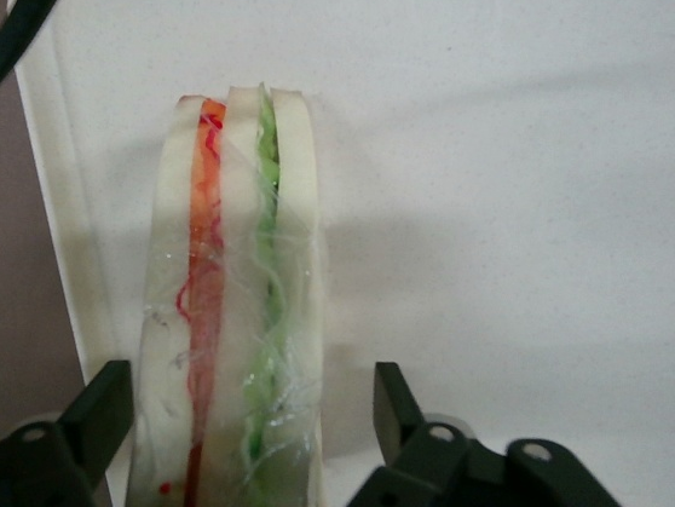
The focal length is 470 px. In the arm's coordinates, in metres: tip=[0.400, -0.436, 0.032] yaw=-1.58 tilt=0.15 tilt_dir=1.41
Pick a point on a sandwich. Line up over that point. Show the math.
Sandwich: pixel (229, 289)
Spot straight below the gripper: (256, 373)
Gap right in the picture ≈ 0.001 m
Gap up in the picture ≈ 0.039 m
Picture right, in the arm's axes = (cos(yaw), sin(yaw)) = (cos(-1.58), sin(-1.58)) = (-0.009, -1.000)
Picture up, in the arm's axes = (-sin(yaw), cos(yaw)) = (1.000, -0.009)
Move = gap right · picture right + gap up · picture up = 0.001 · (-0.009, -1.000) + 0.039 · (1.000, -0.009) = (0.039, -0.001) m
Target = tip + move = (0.400, -0.436) + (0.039, -0.001) = (0.439, -0.437) m
Distance to move = √(0.039² + (-0.001)²) = 0.039 m
Already lined up (within 0.02 m)? 0.039 ≥ 0.02, so no
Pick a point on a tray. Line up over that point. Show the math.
Tray: pixel (483, 168)
Spot straight below the gripper: (256, 373)
Gap right in the picture ≈ 0.079 m
Gap up in the picture ≈ 0.070 m
Picture right, in the arm's axes = (cos(yaw), sin(yaw)) = (cos(-1.58), sin(-1.58)) = (-0.009, -1.000)
Picture up, in the arm's axes = (-sin(yaw), cos(yaw)) = (1.000, -0.009)
Move = gap right · picture right + gap up · picture up = 0.079 · (-0.009, -1.000) + 0.070 · (1.000, -0.009) = (0.069, -0.080) m
Target = tip + move = (0.400, -0.436) + (0.069, -0.080) = (0.469, -0.516) m
Distance to move = √(0.069² + (-0.080)²) = 0.106 m
Already lined up (within 0.02 m)? 0.106 ≥ 0.02, so no
